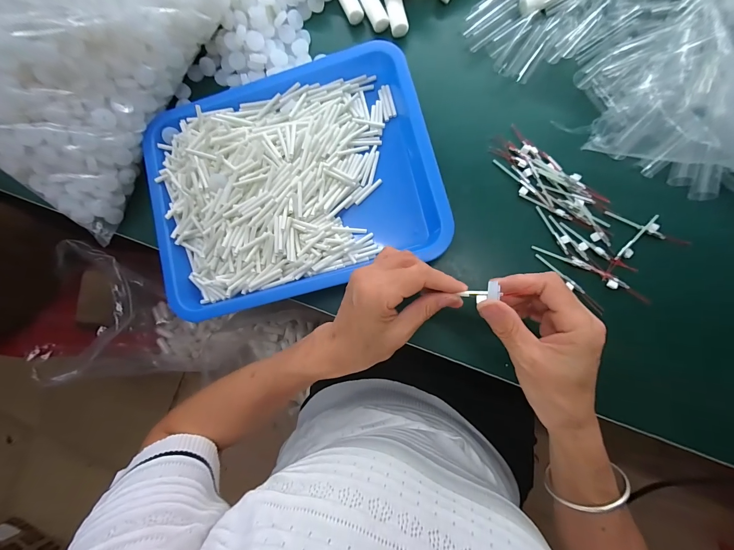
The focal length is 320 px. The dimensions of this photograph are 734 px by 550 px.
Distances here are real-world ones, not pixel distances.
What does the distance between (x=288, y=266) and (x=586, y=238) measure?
321mm

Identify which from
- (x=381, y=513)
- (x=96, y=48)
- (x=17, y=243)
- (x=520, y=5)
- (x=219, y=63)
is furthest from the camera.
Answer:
(x=17, y=243)

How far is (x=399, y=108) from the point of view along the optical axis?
37.4 centimetres

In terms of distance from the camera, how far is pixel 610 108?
31.3cm

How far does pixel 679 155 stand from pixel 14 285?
110.1 cm

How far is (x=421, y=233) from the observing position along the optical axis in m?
0.360

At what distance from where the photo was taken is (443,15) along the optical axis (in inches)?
15.44

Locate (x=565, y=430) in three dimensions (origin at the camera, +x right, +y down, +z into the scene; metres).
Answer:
(0.145, 0.114, 0.231)

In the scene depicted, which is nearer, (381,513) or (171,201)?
(381,513)

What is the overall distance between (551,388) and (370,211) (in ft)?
0.821

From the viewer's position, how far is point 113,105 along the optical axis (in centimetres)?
35.3

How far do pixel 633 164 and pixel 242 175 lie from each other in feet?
1.383

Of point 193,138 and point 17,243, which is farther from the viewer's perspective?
point 17,243

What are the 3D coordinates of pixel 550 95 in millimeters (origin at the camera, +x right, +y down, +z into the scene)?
(209, -204, 359)

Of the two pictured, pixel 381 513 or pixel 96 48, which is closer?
pixel 381 513

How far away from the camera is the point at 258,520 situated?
218 mm

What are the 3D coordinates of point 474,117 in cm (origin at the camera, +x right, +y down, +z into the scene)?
(12.8, -18.8, 37.6)

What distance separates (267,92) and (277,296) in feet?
0.808

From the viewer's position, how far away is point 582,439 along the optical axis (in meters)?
0.230

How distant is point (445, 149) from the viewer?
0.374 metres

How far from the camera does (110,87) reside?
0.349 metres

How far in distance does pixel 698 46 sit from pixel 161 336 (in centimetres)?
120.5

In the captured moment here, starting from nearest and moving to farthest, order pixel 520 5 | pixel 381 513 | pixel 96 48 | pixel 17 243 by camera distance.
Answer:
pixel 381 513, pixel 96 48, pixel 520 5, pixel 17 243
